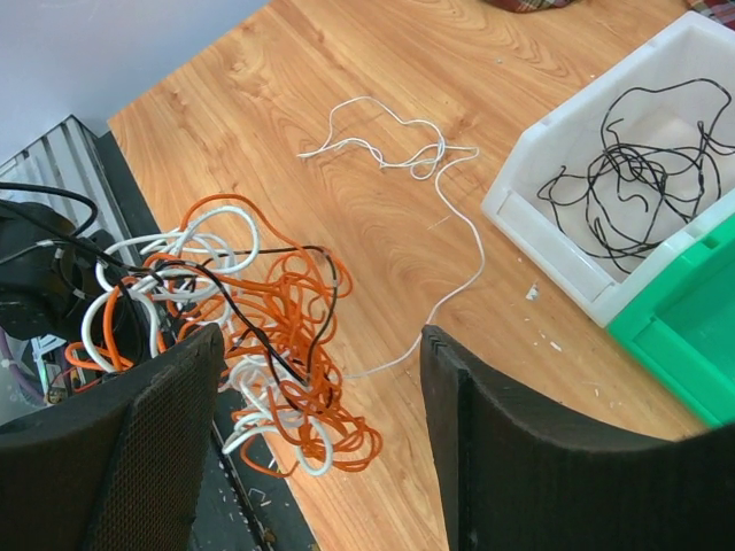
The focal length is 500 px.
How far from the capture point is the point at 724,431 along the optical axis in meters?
0.038

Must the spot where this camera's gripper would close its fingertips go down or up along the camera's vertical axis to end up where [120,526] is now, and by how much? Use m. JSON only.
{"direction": "down", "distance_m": 0.022}

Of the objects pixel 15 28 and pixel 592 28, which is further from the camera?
pixel 15 28

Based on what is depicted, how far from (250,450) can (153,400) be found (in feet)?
1.033

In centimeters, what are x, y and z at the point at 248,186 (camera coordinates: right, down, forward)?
(-11.7, -8.7, 47.9)

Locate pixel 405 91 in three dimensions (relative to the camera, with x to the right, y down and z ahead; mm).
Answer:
(37, -178, 476)

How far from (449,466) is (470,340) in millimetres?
258

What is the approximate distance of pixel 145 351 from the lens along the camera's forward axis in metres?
0.427

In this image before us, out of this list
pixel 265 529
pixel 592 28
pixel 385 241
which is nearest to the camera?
pixel 265 529

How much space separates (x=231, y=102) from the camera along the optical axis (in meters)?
0.536

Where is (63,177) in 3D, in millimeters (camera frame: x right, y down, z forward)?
(-359, -116, 561)

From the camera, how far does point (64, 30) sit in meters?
0.531

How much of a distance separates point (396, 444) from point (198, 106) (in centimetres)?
42.7

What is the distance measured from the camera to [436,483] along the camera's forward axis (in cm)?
33.0

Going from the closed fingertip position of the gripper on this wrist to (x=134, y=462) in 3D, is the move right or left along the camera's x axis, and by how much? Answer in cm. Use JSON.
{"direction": "left", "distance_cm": 2.7}

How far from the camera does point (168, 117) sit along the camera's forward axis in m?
0.555

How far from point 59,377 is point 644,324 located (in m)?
0.479

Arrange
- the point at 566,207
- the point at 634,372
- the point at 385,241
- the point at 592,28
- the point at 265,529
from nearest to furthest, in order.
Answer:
the point at 634,372, the point at 265,529, the point at 566,207, the point at 385,241, the point at 592,28

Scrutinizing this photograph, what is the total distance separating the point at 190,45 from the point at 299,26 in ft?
0.538

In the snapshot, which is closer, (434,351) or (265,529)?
(434,351)

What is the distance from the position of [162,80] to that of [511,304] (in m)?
0.491

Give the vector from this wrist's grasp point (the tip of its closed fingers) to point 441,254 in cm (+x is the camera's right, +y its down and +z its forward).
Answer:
(7.2, -3.6, 24.9)

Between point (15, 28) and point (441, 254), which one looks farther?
point (15, 28)

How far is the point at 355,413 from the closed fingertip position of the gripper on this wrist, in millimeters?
230

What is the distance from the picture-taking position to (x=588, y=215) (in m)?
0.376

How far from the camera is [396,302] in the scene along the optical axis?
39.1 cm

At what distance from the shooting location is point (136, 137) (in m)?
0.557
